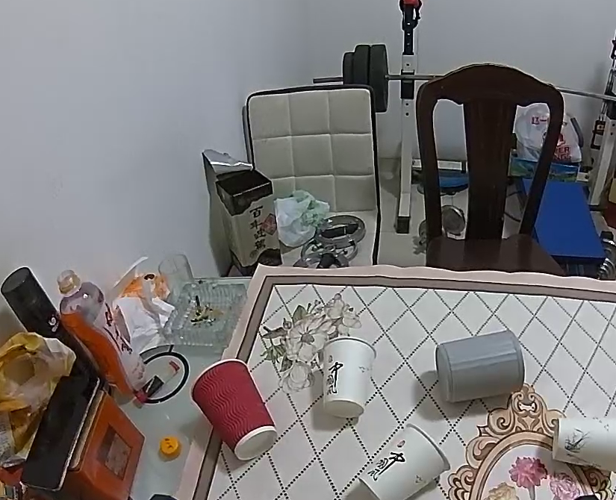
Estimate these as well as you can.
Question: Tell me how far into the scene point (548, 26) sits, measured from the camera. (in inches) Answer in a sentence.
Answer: Point (548, 26) appears at a camera distance of 72.0 inches.

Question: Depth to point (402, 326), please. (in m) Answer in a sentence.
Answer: Point (402, 326) is at a depth of 0.669 metres.

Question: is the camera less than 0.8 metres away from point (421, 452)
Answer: Yes

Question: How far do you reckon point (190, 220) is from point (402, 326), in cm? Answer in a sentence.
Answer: Point (190, 220) and point (402, 326) are 64.8 centimetres apart.

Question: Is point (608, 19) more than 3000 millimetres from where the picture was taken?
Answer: No

